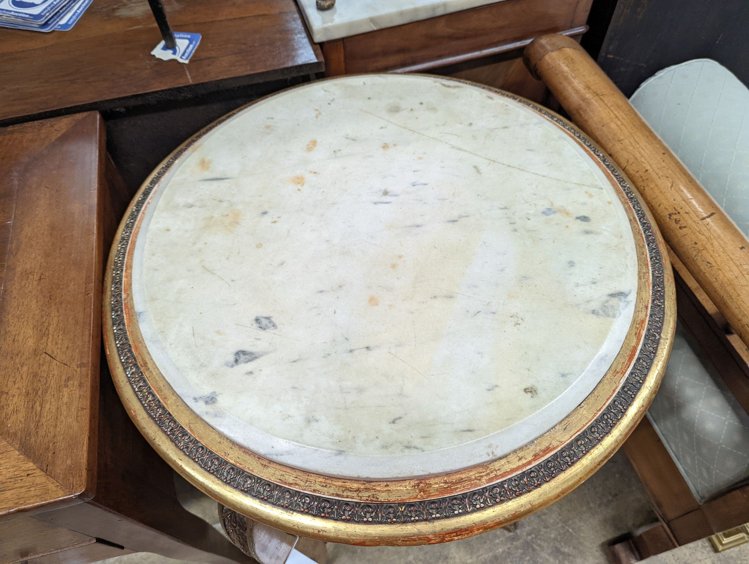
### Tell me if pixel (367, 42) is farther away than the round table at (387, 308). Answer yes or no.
yes

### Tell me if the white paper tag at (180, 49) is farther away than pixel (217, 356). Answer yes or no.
yes

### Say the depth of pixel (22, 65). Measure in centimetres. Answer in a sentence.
The camera is separated from pixel (22, 65) by 105 centimetres.

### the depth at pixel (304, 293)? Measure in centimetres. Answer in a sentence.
In this image, the depth of pixel (304, 293) is roughly 76 centimetres.

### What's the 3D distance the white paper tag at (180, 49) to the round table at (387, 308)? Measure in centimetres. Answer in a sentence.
A straight line from the white paper tag at (180, 49) to the round table at (387, 308) would be 64 centimetres long.

